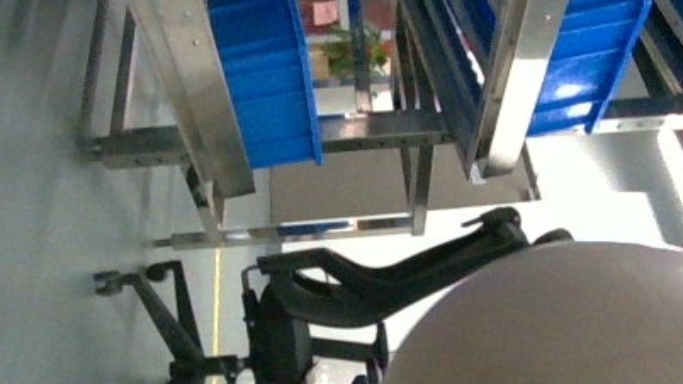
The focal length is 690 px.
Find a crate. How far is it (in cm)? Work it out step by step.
Position in the image: (270, 101)
Endpoints: (227, 79), (306, 60)
Apparent span = √((306 − 227)² + (79 − 60)²) = 81 px
Real span ≈ 15.1 cm
Depth = focal length × real span ÷ apparent span = 690 × 15.1 ÷ 81 = 128.6 cm
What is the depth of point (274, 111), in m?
1.361
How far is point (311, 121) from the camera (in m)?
1.425
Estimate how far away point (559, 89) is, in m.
1.325
